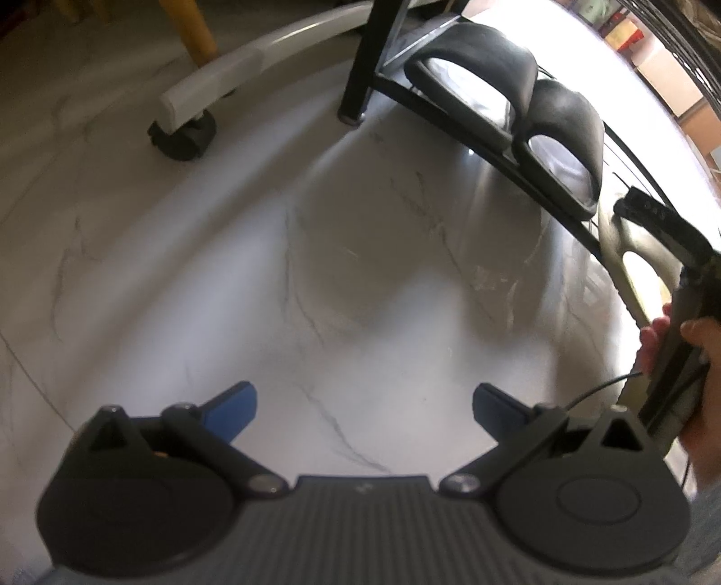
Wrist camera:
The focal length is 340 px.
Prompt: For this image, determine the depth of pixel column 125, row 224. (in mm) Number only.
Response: 192

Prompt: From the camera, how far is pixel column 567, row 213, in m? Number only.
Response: 0.24

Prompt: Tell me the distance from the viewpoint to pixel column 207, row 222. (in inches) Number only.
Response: 8

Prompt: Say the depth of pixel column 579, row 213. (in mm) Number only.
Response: 235

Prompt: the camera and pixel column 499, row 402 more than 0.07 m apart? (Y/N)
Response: Y.

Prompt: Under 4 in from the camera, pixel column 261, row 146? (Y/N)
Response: N.

